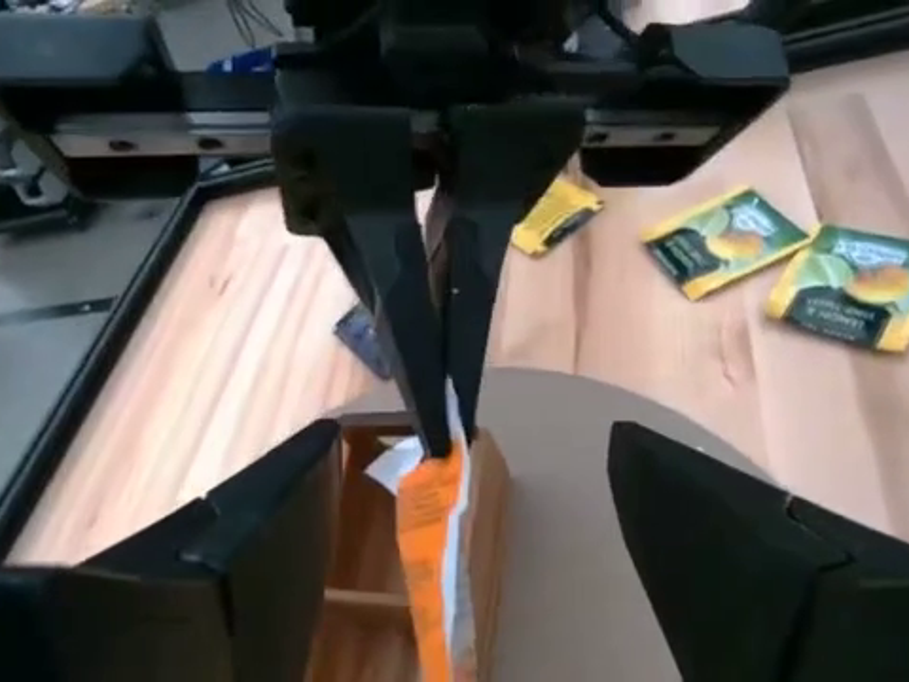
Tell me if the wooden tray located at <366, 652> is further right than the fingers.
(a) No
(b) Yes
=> (a)
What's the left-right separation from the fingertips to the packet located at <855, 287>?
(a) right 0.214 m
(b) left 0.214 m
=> (a)
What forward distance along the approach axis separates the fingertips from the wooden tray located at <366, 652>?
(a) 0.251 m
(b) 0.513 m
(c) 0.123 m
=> (c)
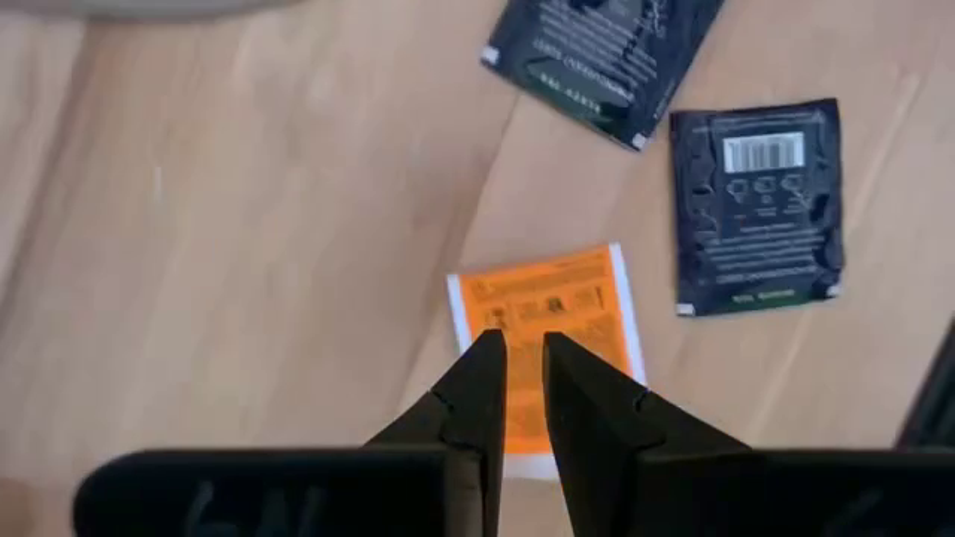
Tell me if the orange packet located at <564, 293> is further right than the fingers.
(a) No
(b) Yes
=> (b)
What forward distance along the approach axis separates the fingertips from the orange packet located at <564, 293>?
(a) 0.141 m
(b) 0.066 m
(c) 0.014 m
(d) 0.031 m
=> (b)
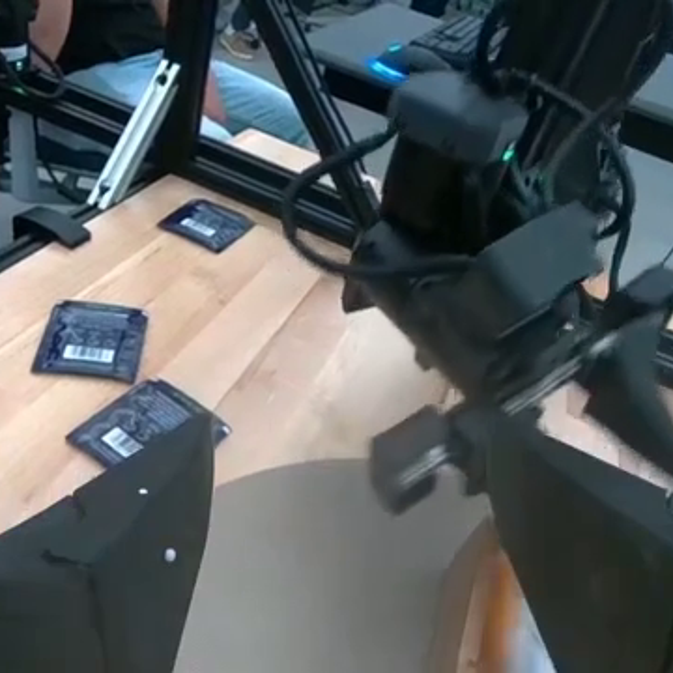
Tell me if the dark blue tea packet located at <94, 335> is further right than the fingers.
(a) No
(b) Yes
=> (a)
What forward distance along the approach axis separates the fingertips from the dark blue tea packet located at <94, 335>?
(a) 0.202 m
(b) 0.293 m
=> (b)
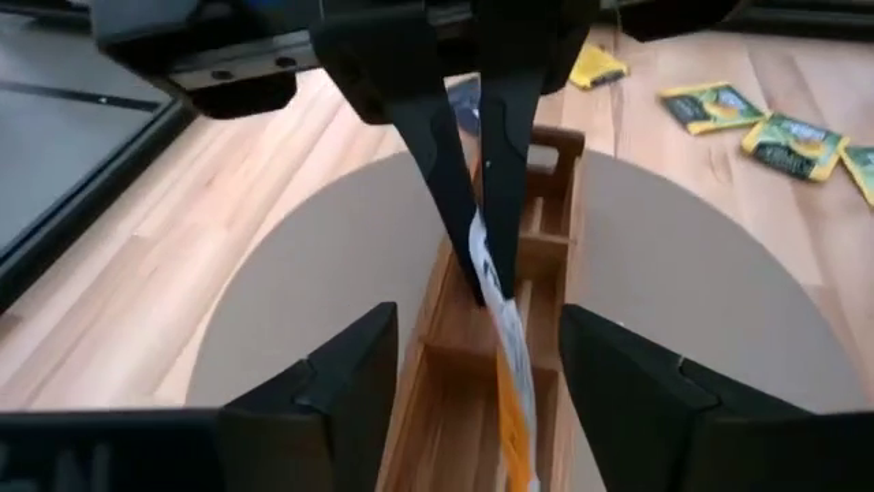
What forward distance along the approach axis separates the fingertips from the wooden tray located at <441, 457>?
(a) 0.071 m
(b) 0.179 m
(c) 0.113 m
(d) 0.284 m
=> (a)
